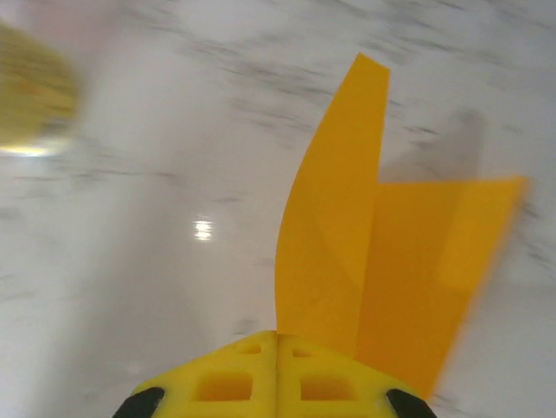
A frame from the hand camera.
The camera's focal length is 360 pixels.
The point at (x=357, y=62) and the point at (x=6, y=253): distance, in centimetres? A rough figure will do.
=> 26 cm
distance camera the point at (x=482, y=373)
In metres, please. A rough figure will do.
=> 0.17 m
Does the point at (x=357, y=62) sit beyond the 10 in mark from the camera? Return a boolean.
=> False
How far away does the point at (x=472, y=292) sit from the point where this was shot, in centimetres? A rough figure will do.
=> 17 cm
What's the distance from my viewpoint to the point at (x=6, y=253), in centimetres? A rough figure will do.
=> 25 cm
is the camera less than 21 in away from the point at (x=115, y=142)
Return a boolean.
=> True
